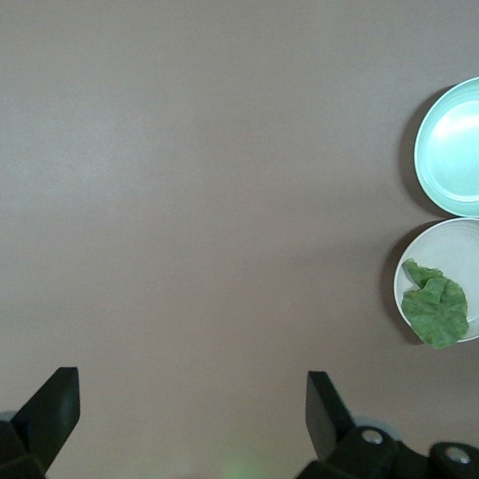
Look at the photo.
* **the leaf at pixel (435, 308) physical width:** 10.5 cm
